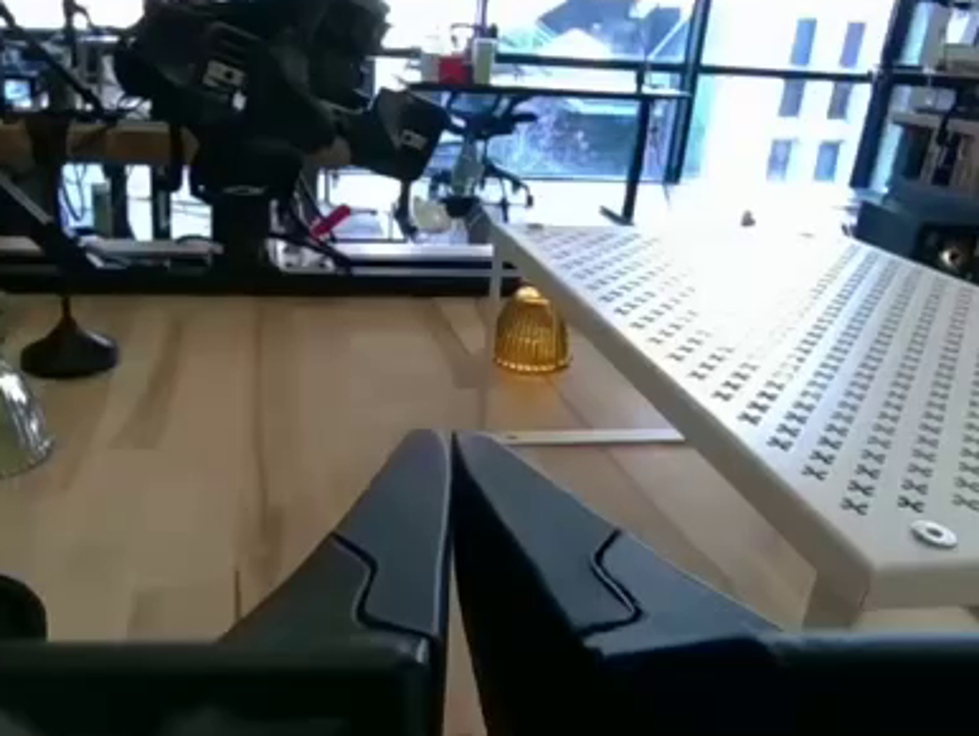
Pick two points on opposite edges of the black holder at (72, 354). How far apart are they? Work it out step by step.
True size: about 4.7 cm
Opposite edges: (38, 377), (88, 330)
Apparent size = sqrt((88 - 38)^2 + (377 - 330)^2) = 69 px
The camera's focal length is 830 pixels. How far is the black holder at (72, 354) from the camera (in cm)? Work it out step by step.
Depth = focal length * true size / apparent size = 830 * 4.7 / 69 = 56.5 cm
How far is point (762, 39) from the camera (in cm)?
470.2
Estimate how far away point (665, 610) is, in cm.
6.2
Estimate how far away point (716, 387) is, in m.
0.27
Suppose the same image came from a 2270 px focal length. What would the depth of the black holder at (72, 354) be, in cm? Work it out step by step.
Depth = focal length * true size / apparent size = 2270 * 4.7 / 69 = 154.6 cm
